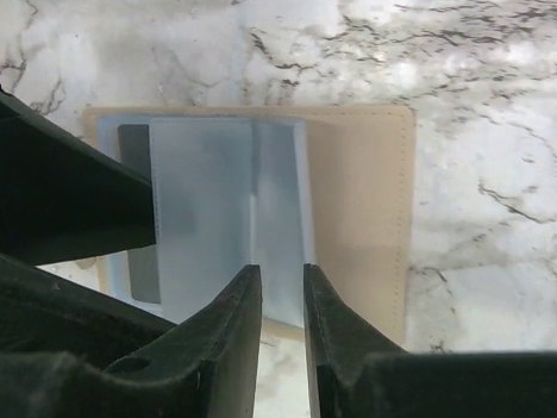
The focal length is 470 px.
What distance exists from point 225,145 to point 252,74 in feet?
0.112

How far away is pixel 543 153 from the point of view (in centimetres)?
16.6

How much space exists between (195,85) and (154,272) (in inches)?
3.59

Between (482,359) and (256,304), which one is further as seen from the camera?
(256,304)

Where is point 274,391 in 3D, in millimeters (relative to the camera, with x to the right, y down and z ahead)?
(-2, 90, 230)

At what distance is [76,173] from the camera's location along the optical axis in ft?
0.540

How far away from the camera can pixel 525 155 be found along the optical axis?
0.169 metres

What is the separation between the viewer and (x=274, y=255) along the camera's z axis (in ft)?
0.679

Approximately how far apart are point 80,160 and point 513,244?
0.533 ft

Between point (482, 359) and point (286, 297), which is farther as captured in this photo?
point (286, 297)

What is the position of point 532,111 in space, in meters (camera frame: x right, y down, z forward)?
(0.092, -0.035, 0.165)

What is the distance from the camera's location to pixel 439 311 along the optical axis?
19.2cm

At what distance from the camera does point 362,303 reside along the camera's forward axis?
0.657 ft

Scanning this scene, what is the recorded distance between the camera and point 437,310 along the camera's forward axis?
0.192 metres

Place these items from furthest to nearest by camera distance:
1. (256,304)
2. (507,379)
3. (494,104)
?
(494,104), (256,304), (507,379)

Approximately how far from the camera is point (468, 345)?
0.624ft

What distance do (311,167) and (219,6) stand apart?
7.9 cm

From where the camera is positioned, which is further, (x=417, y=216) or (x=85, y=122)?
(x=85, y=122)

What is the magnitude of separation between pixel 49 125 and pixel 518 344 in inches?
7.69

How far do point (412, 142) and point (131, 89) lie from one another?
0.133 meters

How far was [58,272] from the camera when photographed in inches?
10.49

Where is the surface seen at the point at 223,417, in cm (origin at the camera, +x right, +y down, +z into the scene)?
(-1.0, 3.7, 8.2)

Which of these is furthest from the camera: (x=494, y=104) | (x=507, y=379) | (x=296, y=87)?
(x=296, y=87)
